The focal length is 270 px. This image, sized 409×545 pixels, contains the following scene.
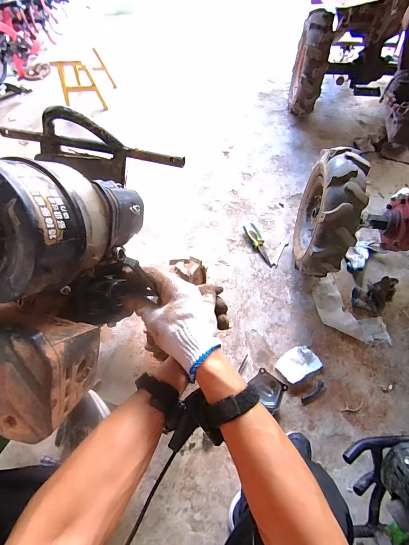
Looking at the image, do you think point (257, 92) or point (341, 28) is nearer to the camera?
point (341, 28)

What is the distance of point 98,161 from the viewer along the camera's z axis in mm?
551

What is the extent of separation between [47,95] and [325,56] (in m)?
1.651

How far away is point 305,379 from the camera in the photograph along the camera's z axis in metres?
0.967

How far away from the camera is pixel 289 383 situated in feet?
3.126

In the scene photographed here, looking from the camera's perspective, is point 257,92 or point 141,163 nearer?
point 141,163

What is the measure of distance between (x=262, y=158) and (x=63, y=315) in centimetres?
133.8

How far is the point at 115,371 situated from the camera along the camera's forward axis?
0.965 metres

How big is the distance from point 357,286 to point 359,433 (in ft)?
1.786

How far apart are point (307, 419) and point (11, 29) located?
101.12 inches

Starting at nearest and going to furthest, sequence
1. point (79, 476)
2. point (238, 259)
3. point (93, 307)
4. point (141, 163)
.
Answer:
point (79, 476)
point (93, 307)
point (238, 259)
point (141, 163)

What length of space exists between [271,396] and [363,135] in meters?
1.446

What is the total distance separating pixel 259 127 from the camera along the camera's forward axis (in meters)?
1.555

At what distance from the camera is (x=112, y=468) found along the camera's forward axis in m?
0.323

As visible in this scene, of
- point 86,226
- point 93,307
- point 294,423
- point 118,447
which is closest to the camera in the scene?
point 86,226

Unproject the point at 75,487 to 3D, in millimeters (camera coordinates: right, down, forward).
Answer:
(-140, 233, 298)

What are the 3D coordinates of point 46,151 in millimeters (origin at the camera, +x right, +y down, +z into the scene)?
(-334, -255, 581)

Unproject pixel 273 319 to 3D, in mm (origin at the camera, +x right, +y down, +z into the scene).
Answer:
(272, 183, 1077)

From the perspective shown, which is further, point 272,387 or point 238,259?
point 238,259

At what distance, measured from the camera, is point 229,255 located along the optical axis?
3.902 ft

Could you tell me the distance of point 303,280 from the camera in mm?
1163

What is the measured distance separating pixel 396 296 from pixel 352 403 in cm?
49.7

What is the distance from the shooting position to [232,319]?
3.449 ft
